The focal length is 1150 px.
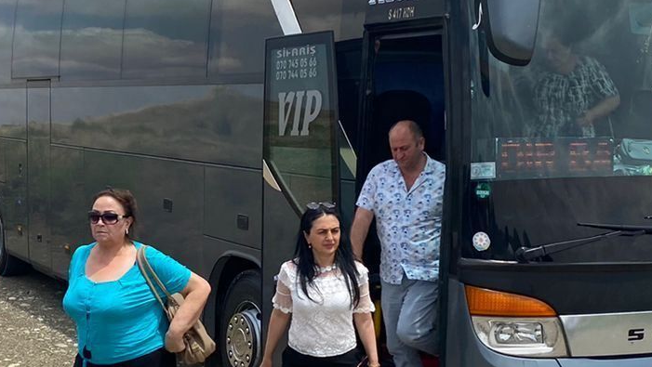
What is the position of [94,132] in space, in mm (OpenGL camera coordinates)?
(-2199, 490, -10804)

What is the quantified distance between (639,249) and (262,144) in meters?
2.74

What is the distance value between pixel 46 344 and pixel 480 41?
18.7ft

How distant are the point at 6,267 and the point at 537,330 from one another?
9.40 metres

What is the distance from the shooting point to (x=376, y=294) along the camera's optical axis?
719cm

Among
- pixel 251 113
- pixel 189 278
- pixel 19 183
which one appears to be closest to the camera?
pixel 189 278

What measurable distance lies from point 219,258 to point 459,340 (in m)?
2.79

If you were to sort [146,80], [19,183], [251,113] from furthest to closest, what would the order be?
[19,183] → [146,80] → [251,113]

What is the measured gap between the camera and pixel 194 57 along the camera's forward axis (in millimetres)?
8861

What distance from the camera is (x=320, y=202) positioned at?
7.06 meters

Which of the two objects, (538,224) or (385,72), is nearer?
(538,224)

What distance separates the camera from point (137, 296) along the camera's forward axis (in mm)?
5344

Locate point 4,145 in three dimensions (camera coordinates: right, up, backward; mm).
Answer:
(-3848, 464, -13509)

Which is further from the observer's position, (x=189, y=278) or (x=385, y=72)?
(x=385, y=72)

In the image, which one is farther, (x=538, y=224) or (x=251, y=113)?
(x=251, y=113)

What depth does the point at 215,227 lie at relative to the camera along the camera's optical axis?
8.51m

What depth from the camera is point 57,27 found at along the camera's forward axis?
38.8 feet

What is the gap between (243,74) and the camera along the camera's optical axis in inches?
322

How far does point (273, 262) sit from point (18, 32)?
6664 millimetres

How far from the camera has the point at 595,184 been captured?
242 inches

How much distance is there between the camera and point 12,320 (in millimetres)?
11317

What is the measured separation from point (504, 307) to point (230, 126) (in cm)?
301

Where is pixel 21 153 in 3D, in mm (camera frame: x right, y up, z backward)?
(-3447, 345, -12816)
